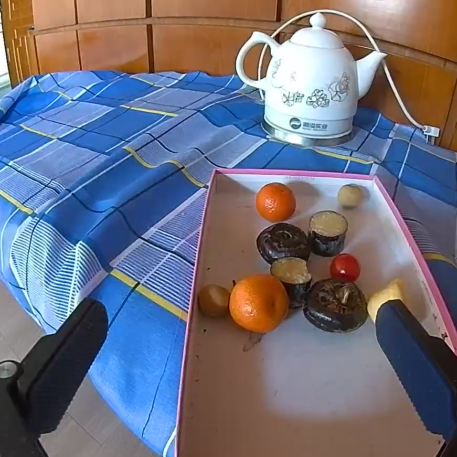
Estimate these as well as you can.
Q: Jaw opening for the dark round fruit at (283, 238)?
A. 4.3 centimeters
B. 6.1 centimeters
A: A
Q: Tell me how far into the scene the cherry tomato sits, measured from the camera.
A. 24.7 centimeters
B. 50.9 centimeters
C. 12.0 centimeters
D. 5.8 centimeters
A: A
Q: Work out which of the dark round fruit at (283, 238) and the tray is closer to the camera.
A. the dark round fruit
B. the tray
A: B
